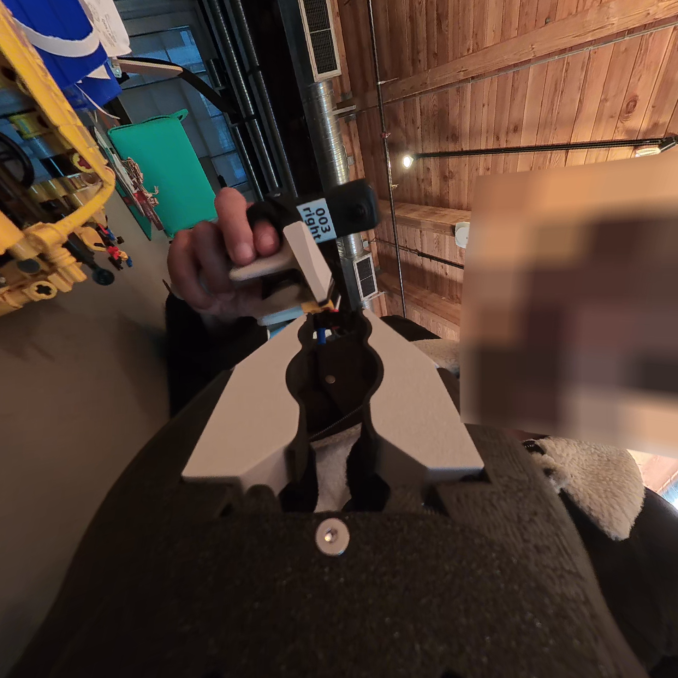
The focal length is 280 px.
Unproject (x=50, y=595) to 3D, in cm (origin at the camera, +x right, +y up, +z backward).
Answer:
(-8.8, -7.8, -8.7)

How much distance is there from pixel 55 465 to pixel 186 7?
767.4 cm

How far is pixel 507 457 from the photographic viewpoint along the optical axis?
0.221 ft

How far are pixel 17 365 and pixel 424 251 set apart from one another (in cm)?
428.7

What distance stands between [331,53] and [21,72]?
3.899 m

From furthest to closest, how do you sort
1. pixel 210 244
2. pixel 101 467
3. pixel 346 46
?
1. pixel 346 46
2. pixel 210 244
3. pixel 101 467

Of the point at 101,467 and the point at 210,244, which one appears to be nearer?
the point at 101,467

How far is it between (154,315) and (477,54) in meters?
2.826

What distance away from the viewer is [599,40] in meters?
1.733

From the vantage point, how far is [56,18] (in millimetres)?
294

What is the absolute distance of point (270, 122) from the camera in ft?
15.946

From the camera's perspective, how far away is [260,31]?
13.750ft

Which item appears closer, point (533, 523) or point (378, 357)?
point (533, 523)

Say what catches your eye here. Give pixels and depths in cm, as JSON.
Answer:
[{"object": "blue pin", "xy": [321, 334], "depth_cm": 15.9}]

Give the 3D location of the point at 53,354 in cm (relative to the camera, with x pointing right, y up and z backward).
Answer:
(-14.5, -0.8, -14.5)

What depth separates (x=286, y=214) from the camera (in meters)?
0.190

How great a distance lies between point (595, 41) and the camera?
5.715 feet

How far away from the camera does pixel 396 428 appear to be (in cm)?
7.4
